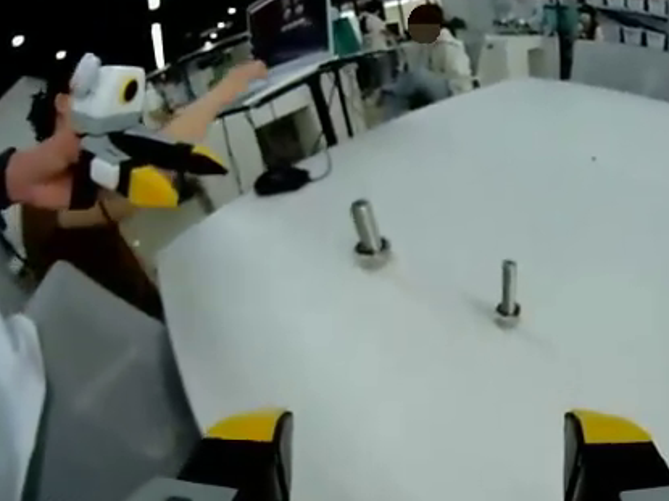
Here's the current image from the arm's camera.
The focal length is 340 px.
Input: Based on this photo, what's the distance between the surface at (515, 232) and the surface at (290, 247), in millimetres? Format: JSON
Output: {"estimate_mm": 264}
Input: Tell me the distance from the camera to the surface at (515, 232). In millimetres, please. Format: JSON
Output: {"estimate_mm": 315}
Input: which is deeper the surface at (477, 100) or the surface at (477, 60)
Format: JSON
Output: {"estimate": "surface at (477, 60)"}
Input: The surface at (432, 443) is how far from the camera, in millimetres? Format: JSON
Output: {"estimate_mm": 184}
Input: Which is nearer in depth, the surface at (484, 21) or the surface at (290, 247)? Format: JSON
Output: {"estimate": "surface at (290, 247)"}
Input: Can you tell how far the surface at (658, 33) is from the camera, in millimetres? Format: JSON
Output: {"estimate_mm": 1955}
